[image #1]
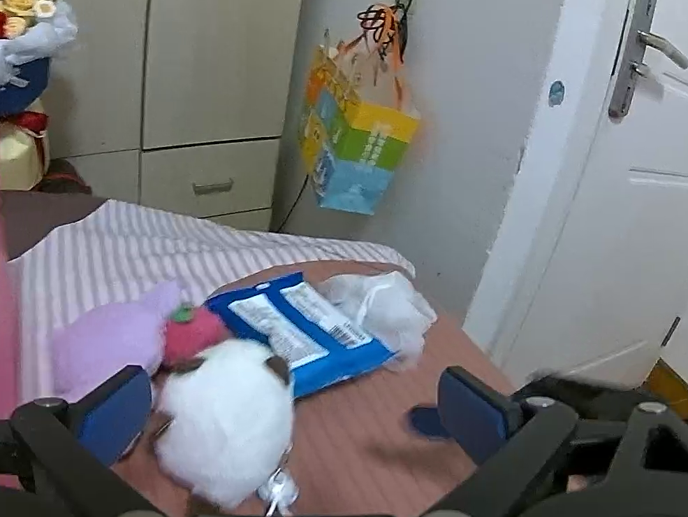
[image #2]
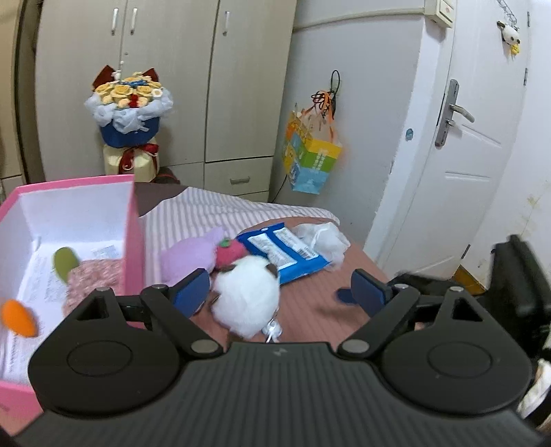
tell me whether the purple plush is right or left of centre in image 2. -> left
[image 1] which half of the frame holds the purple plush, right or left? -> left
